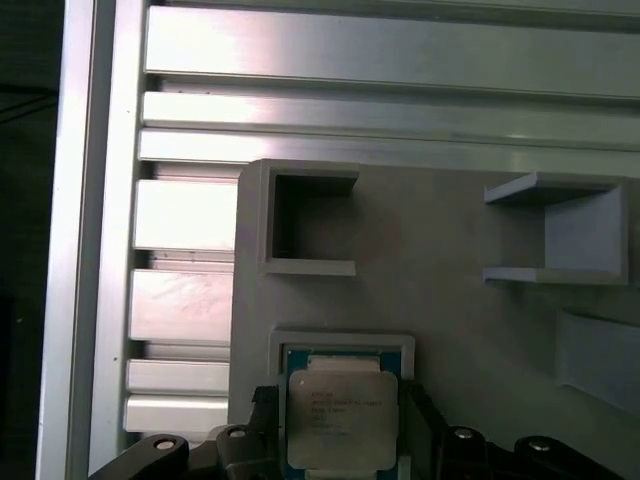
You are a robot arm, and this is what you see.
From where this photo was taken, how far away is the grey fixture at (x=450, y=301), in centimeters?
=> 17.1 centimeters
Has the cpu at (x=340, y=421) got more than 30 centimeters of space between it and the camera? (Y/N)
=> N
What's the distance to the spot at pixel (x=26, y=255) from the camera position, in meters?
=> 1.017 meters
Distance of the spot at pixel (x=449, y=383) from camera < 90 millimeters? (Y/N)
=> N
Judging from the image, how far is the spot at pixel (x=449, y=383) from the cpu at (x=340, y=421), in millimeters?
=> 52 millimeters
